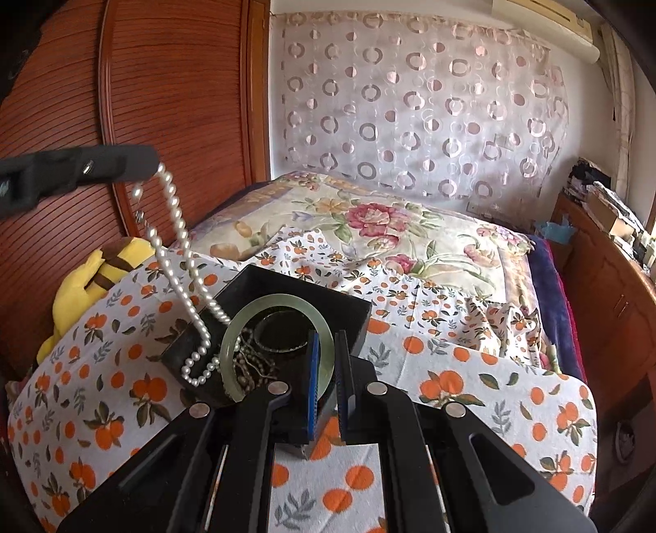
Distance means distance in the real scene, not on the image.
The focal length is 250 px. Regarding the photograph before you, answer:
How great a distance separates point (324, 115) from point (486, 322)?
189.6cm

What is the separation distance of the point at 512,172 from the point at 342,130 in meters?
1.357

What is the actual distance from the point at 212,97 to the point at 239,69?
0.730 feet

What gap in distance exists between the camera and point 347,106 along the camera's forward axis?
1.618 metres

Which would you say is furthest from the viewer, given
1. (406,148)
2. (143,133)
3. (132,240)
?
(406,148)

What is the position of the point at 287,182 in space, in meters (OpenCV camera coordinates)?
(-0.208, -0.493, 1.244)

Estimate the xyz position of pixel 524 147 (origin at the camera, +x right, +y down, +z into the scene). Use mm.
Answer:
(1418, -928, 1216)

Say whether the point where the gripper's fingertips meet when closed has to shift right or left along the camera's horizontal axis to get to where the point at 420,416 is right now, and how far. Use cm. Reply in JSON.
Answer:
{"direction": "right", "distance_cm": 2.8}

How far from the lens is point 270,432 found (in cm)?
6.2

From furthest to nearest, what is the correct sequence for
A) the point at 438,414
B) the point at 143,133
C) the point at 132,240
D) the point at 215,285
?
the point at 143,133, the point at 132,240, the point at 215,285, the point at 438,414

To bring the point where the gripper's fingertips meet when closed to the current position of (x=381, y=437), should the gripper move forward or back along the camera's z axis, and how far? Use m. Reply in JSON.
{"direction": "back", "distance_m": 0.065}

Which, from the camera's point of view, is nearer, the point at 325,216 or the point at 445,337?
the point at 445,337

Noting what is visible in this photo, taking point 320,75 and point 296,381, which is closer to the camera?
point 296,381

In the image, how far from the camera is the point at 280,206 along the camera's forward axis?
1026 mm

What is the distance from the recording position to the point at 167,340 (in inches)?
9.11

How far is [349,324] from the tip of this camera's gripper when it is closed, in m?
0.084

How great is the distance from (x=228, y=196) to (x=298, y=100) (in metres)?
1.234

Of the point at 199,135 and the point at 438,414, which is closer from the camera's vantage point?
the point at 438,414

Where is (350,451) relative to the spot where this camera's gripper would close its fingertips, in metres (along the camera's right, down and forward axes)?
(0.017, 0.097, 0.029)

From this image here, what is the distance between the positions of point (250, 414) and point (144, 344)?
0.245 m

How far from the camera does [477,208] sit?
168.2cm

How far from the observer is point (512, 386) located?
0.610 ft

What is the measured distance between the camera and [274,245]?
74.9cm

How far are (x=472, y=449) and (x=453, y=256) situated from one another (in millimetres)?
907

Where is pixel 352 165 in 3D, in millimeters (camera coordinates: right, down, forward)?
(210, -910, 1910)

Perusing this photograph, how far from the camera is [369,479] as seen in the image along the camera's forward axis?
140 millimetres

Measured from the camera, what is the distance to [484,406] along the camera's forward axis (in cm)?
17.6
